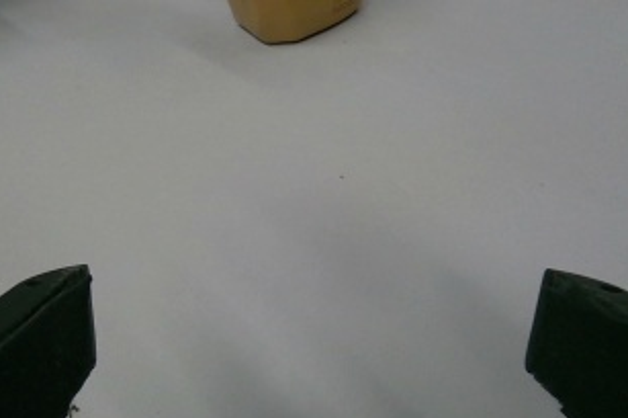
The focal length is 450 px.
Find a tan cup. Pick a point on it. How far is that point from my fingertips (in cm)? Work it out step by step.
Where the fingertips would meet: at (300, 271), depth ~ 11.2 cm
Tan cup: at (283, 21), depth ~ 25.7 cm
Ahead = object depth - fingertip depth = 25.7 - 11.2 = 14.5 cm
Right of the fingertips ~ 0.2 cm
Down from the fingertips ~ -13.6 cm
Total distance = sqrt(ahead**2 + right**2 + down**2) = sqrt(14.5**2 + 0.2**2 + (-13.6)**2) = 19.9 cm
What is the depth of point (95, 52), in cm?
31.0
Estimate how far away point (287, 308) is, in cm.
15.8
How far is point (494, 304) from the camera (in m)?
0.144
